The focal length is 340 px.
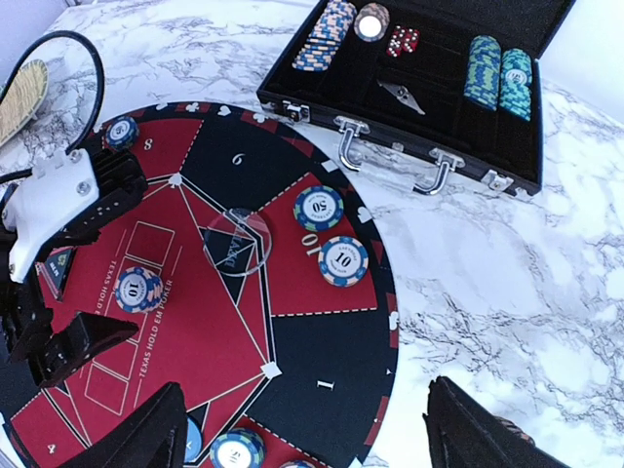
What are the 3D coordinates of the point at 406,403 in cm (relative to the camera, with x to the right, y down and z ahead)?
(8.4, 14.2, 24.5)

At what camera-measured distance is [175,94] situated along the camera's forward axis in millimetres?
365

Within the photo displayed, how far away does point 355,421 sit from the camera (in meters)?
0.241

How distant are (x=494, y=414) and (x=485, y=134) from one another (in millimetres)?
267

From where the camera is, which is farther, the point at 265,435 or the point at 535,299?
the point at 535,299

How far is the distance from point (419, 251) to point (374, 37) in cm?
26.0

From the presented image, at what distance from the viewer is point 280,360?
0.261 metres

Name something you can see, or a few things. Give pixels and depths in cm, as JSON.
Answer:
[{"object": "case", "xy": [429, 89], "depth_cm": 33.2}, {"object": "worktop", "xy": [507, 273], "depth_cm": 27.5}]

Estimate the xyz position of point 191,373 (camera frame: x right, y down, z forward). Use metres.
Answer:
(-0.096, 0.121, 0.260)

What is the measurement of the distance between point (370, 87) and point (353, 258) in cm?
18.7

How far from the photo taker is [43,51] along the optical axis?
446 millimetres

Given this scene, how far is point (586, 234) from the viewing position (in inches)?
11.08

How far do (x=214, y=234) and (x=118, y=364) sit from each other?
0.154 metres

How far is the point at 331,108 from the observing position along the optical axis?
11.88 inches

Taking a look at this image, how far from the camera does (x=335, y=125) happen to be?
323 millimetres

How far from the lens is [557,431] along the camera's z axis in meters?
0.219

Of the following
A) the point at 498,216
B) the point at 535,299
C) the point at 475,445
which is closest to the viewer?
the point at 475,445

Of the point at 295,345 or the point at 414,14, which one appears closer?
the point at 295,345
